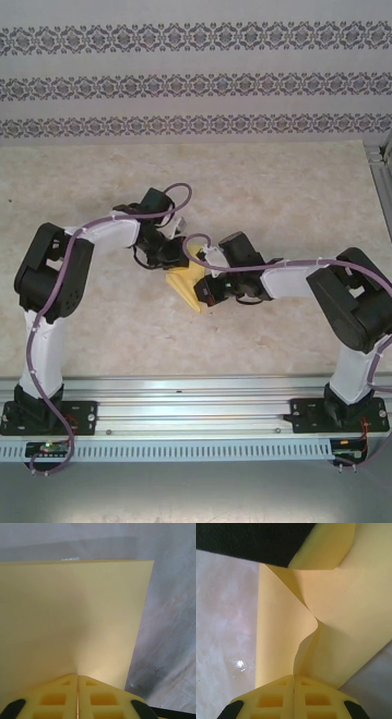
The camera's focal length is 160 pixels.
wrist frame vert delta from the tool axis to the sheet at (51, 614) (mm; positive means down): -44
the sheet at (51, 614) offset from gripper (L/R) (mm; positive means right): -13
